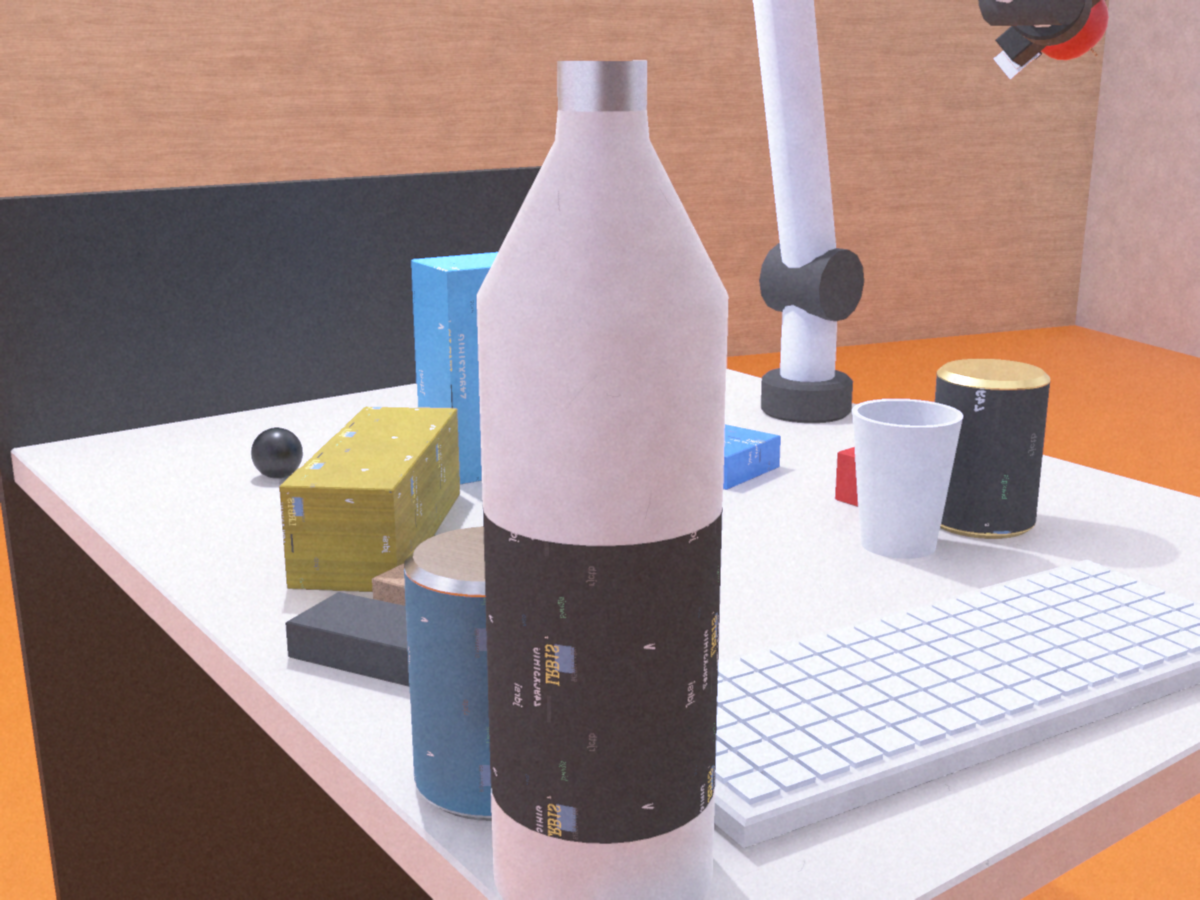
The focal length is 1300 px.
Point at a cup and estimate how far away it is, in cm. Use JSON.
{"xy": [903, 473], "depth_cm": 82.5}
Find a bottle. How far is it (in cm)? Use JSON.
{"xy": [602, 515], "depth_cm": 43.5}
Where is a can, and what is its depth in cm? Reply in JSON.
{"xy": [994, 446], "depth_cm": 86.0}
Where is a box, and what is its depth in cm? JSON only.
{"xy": [369, 497], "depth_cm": 77.7}
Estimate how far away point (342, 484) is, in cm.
78.3
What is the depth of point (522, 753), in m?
0.473
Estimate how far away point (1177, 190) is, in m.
4.175
